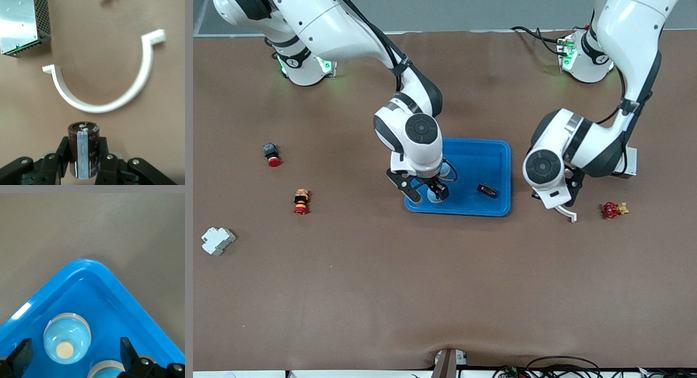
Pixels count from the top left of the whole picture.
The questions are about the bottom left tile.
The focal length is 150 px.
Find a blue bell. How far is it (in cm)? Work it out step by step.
Pixel: (67, 338)
Endpoints: (67, 312), (67, 364)
Apparent size = 364 - 312 = 52 px
Physical size ≈ 6.4 cm
Distance from the camera = focal length · physical size / apparent size = 150 · 6.4 / 52 = 18.5 cm
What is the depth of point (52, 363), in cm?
21.7
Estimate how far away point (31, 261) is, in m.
0.206
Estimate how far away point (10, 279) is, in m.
0.208
